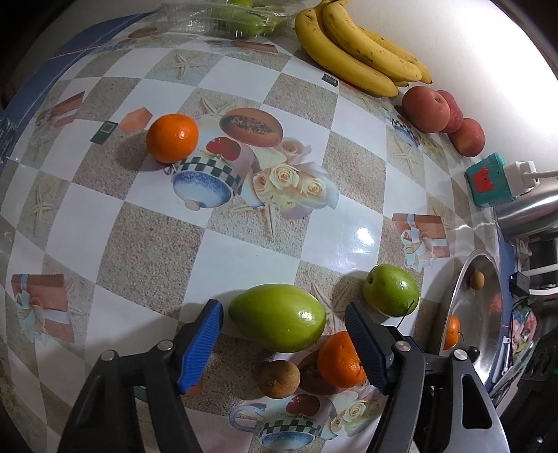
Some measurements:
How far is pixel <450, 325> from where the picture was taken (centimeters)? 14.8
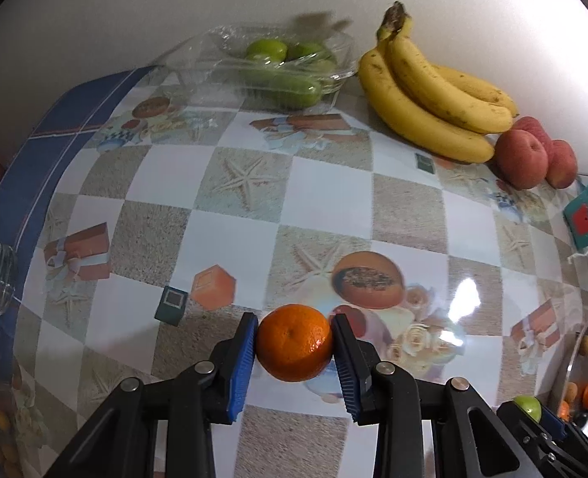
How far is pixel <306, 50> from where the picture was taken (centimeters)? 23.0
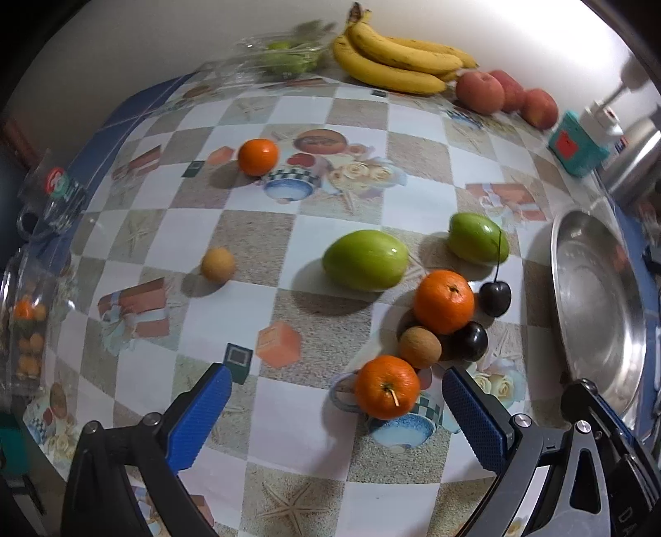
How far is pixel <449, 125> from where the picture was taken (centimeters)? 22.9
